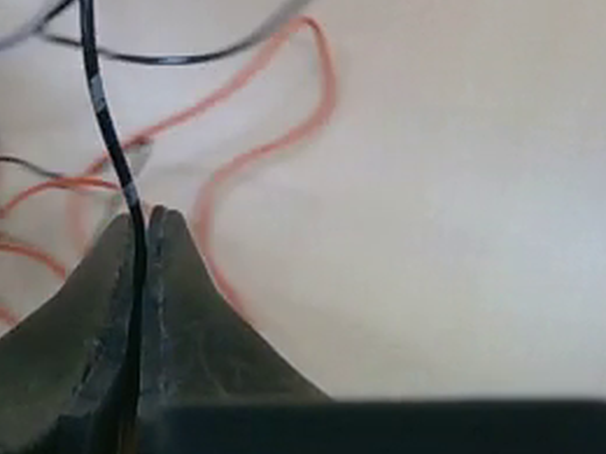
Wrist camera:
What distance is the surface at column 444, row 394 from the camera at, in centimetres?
28.1

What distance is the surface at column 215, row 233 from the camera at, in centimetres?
28.4

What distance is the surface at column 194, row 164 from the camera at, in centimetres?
28.5

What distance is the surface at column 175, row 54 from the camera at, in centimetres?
28.5

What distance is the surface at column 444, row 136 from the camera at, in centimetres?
28.1

